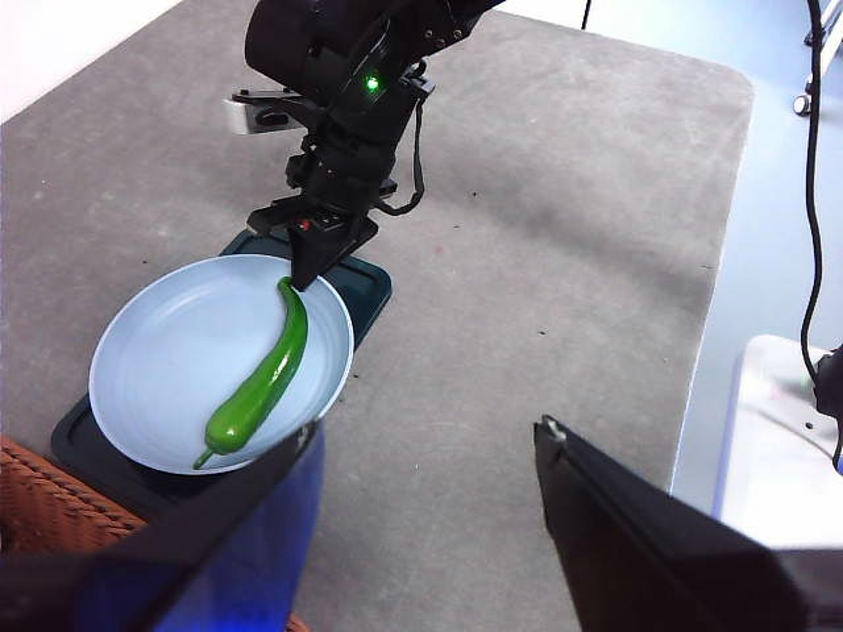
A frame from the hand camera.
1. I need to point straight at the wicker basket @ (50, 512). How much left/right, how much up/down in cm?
24.4 cm to the left and 18.1 cm down.
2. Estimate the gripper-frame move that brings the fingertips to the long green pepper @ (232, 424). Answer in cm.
You'd move 14.7 cm to the left, 15.8 cm down and 27.2 cm forward.
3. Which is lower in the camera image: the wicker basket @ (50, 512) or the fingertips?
The wicker basket @ (50, 512) is lower in the camera image.
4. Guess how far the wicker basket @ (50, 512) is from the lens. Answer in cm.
It's 38.5 cm away.
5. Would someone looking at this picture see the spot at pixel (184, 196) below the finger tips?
No.
